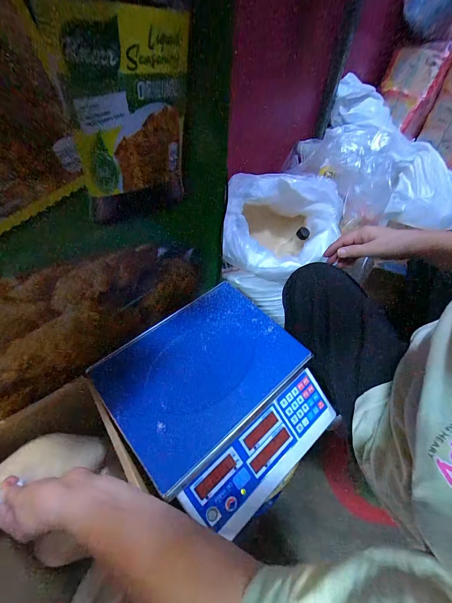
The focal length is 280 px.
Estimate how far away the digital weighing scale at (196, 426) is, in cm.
47.0
